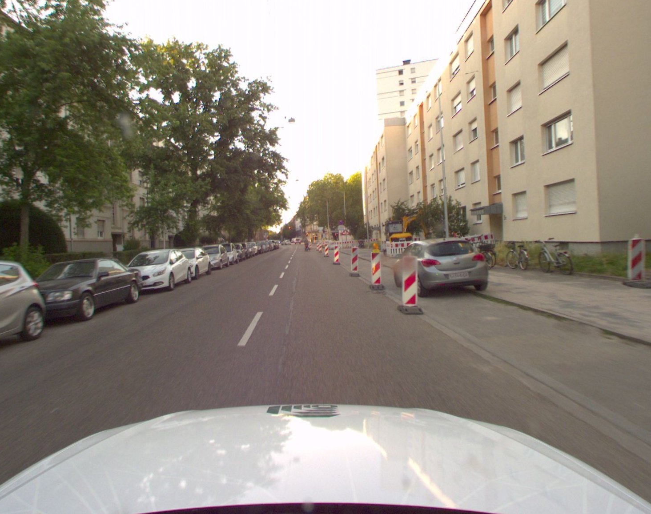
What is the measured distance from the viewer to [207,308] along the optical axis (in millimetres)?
9989

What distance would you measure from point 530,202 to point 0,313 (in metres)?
21.9

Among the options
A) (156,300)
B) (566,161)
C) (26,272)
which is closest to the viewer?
(26,272)

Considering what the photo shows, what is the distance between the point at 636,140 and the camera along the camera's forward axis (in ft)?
53.7

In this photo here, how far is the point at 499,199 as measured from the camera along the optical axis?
26.6 metres

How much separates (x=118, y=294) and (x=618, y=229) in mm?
17074

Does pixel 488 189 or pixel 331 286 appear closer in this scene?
pixel 331 286

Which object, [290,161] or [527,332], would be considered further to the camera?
[290,161]

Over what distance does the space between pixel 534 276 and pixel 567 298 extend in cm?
430

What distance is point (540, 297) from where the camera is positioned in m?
9.87

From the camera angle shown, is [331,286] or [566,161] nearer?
[331,286]

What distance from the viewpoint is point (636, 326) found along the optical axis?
6703mm

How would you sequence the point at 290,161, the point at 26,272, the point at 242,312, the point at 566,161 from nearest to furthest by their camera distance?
the point at 26,272
the point at 242,312
the point at 566,161
the point at 290,161

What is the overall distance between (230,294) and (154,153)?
2750 cm

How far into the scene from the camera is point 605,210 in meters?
16.5

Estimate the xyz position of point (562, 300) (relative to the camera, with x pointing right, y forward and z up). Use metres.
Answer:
(4.78, 9.18, -0.87)

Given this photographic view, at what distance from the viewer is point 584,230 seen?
17.6 metres

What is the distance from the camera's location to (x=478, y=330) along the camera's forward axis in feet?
23.7

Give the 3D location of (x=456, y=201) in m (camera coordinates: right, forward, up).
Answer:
(9.97, 33.99, 4.32)

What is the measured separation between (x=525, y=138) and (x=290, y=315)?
716 inches

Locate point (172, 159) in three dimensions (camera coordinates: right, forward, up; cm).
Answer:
(-1347, 3635, 843)

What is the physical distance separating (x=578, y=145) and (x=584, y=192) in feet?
6.01

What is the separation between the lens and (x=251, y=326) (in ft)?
25.6
